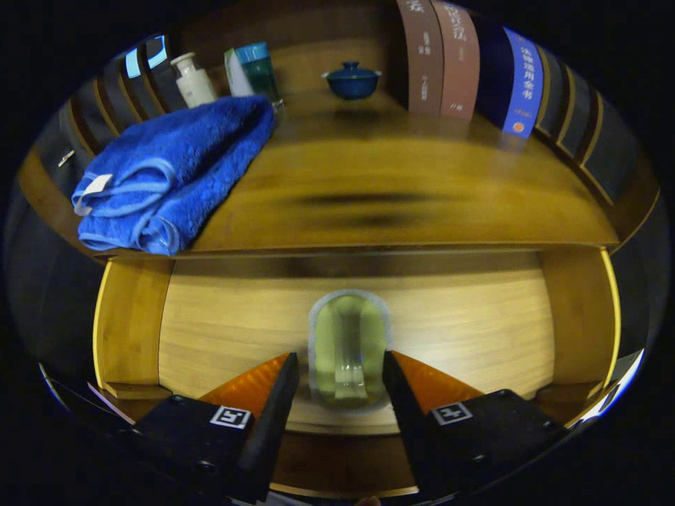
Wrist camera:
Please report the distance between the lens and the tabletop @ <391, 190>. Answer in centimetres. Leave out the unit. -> 13.8
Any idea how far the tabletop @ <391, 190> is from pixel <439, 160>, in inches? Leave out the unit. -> 2.2
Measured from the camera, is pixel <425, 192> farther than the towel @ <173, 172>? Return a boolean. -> True
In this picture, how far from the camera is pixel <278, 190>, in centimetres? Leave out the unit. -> 15.0
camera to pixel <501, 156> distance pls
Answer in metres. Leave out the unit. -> 0.150
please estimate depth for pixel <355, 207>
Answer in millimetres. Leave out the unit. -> 133
